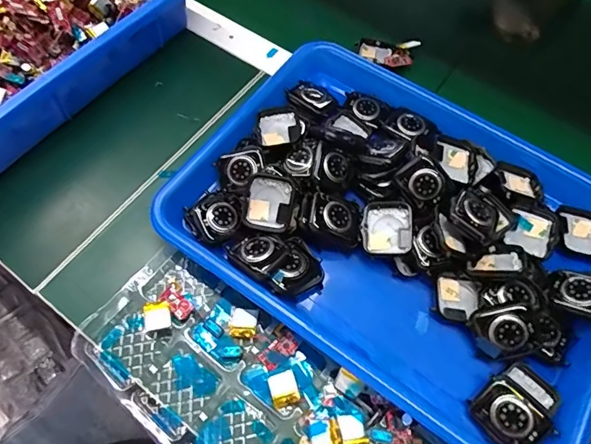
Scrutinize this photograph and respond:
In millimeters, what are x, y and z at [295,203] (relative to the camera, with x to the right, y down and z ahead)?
(-1, -14, 342)

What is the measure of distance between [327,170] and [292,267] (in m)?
0.083

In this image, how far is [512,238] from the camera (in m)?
0.358

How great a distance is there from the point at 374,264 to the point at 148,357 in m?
0.182

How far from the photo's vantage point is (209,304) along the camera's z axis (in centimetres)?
34.6

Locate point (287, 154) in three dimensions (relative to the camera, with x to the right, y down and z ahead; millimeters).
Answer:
(-7, -55, 363)

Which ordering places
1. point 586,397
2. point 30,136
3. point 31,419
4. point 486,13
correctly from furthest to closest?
point 486,13
point 31,419
point 30,136
point 586,397

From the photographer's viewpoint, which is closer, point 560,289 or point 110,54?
point 560,289

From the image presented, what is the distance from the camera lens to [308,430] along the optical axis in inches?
11.88

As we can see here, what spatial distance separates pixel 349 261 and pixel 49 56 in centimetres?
32.6

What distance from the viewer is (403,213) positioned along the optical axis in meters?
0.347

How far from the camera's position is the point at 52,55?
394 mm

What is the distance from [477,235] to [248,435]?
0.691ft

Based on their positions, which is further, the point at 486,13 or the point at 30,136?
the point at 486,13

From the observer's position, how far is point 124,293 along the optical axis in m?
0.335

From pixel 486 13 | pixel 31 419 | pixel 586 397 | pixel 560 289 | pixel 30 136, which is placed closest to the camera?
pixel 586 397

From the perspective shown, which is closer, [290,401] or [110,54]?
[290,401]

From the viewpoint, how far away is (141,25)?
0.406 m

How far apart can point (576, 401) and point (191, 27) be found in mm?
469

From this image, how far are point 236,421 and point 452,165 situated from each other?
25.8 cm

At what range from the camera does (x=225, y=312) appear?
34.5 cm

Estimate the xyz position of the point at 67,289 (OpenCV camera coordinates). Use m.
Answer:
(-0.187, 0.055, 0.360)

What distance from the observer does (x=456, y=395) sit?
1.020ft
